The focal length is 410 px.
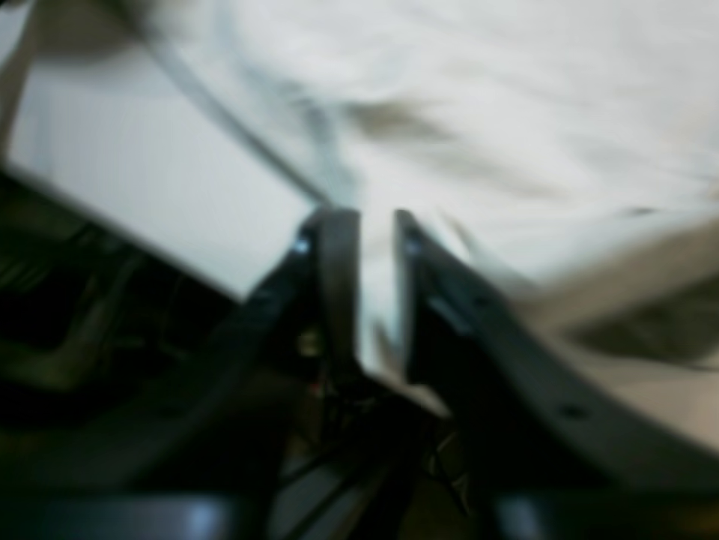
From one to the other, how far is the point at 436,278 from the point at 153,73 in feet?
0.901

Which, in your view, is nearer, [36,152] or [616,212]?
[616,212]

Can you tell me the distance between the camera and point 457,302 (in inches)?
3.22

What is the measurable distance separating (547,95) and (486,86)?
31mm

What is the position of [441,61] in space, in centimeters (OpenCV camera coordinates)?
(4.5, -11.4, 22.3)

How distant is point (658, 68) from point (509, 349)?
0.691 feet

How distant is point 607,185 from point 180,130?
0.243m

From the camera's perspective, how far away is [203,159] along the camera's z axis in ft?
0.822

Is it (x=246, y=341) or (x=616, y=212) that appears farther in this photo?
(x=616, y=212)

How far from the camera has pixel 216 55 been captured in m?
0.256

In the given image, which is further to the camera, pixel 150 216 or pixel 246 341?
pixel 150 216

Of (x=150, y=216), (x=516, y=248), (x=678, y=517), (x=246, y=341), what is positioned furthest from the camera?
(x=150, y=216)

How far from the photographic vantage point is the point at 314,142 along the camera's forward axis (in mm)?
226

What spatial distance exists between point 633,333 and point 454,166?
10.9 cm

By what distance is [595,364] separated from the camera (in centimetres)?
16.0

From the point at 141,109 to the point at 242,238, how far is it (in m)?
0.121

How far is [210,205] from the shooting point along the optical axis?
242 mm

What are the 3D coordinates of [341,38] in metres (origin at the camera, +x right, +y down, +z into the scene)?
(-0.010, -0.135, 0.240)

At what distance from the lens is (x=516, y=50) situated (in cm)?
21.7

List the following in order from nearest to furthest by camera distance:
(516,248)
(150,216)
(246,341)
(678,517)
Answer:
(678,517) < (246,341) < (516,248) < (150,216)

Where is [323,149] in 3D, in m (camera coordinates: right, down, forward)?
(-0.019, -0.065, 0.223)

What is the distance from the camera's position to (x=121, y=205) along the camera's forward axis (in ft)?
0.836

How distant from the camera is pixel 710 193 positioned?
0.588ft
